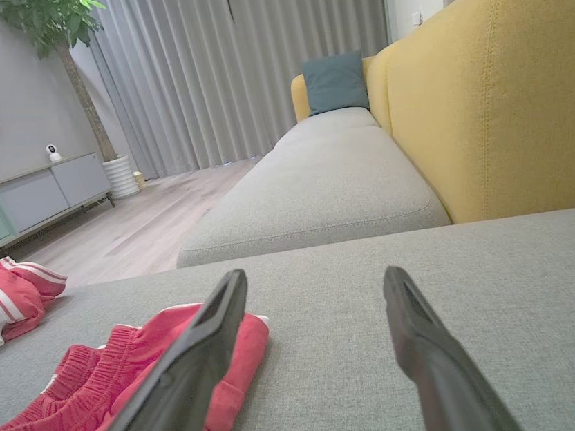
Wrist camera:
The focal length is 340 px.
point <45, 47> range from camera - 315.7 centimetres
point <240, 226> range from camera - 70.6 centimetres
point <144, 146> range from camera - 414.3 centimetres
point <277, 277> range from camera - 39.2 centimetres
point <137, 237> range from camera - 210.2 centimetres
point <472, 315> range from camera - 25.0 centimetres
